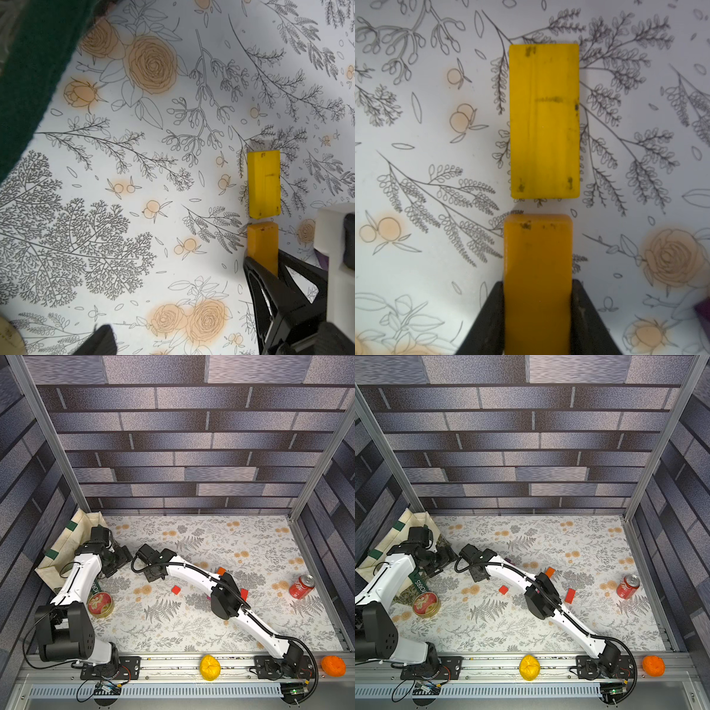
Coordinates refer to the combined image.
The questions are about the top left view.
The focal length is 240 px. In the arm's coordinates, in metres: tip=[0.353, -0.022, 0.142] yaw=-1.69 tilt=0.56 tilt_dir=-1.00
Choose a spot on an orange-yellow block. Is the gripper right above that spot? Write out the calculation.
Orange-yellow block: at (263, 244)
Where the gripper would land: (149, 243)
Error right in the picture ≈ 0.102 m
Error up in the picture ≈ -0.009 m
Picture right, in the arm's axes = (cos(yaw), sin(yaw)) = (cos(-1.69), sin(-1.69)) = (-0.119, -0.993)
Picture up, in the arm's axes = (-sin(yaw), cos(yaw)) = (0.993, -0.119)
Move = error right × picture right + error up × picture up = 0.102 × (-0.119, -0.993) + (-0.009) × (0.993, -0.119) = (-0.021, -0.100) m
Target = tip + move = (0.353, -0.022) + (-0.021, -0.100) = (0.332, -0.122) m
Length of the move = √((-0.021)² + (-0.100)²) = 0.102 m
Lined up (within 0.02 m)? 0.102 ≥ 0.02, so no
